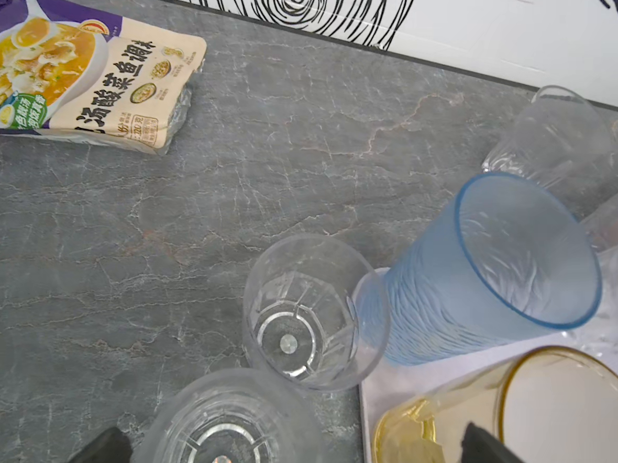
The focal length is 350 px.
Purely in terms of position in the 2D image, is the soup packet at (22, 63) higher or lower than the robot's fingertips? higher
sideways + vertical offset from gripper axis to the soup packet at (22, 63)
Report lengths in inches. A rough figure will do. 9 in to the left, 3 in up
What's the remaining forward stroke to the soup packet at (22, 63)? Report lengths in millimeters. 268 mm
